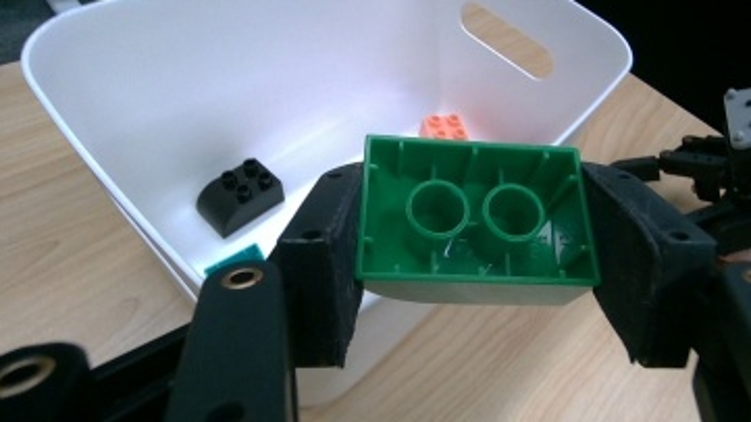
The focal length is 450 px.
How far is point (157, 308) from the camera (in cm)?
26.0
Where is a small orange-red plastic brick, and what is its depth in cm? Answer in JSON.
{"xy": [442, 125], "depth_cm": 36.4}
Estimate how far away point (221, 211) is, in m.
0.283
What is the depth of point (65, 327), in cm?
24.5
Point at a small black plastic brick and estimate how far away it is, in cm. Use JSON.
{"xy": [246, 192], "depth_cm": 28.5}
